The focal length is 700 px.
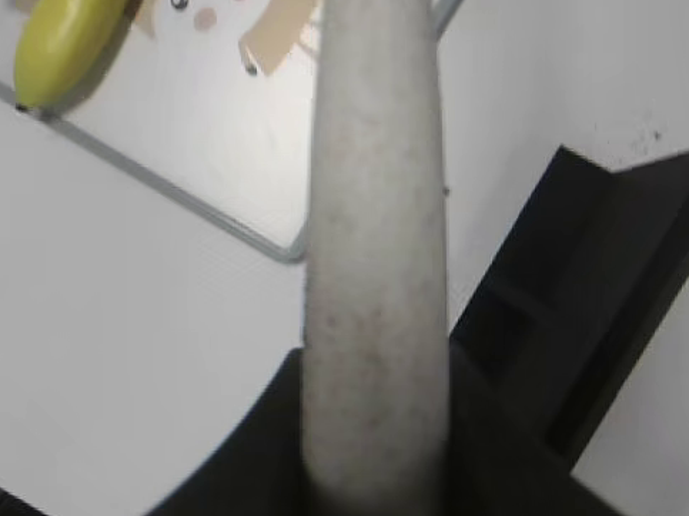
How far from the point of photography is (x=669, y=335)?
0.354 metres

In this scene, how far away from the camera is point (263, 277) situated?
0.381 meters

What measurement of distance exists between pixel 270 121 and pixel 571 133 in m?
0.157

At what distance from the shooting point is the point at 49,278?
0.397m

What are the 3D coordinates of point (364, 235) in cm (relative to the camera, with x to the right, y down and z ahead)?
(0.2, -0.3, 8.0)

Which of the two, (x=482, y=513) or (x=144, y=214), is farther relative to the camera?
(x=144, y=214)

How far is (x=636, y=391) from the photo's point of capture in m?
0.358

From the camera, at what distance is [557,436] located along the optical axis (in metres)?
0.244

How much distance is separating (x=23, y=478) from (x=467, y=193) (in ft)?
0.957

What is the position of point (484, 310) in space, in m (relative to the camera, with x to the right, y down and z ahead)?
(0.072, 0.027, 0.358)

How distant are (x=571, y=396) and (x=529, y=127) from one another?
0.164 m

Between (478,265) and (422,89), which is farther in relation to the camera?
(478,265)

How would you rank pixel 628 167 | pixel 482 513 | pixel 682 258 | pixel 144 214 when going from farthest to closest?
pixel 144 214 → pixel 628 167 → pixel 682 258 → pixel 482 513

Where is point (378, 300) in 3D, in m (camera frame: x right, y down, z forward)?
(0.004, 0.005, 0.080)

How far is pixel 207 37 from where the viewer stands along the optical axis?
14.75 inches

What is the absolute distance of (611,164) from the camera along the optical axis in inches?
13.94

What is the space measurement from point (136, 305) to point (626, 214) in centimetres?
25.8

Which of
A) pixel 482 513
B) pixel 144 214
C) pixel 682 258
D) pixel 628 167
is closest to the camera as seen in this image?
pixel 482 513

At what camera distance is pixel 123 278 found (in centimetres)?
39.1

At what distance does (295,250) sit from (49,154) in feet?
0.478

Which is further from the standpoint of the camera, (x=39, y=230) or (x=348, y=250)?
(x=39, y=230)

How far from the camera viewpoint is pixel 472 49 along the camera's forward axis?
361 mm

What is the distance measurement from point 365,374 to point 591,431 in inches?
7.39
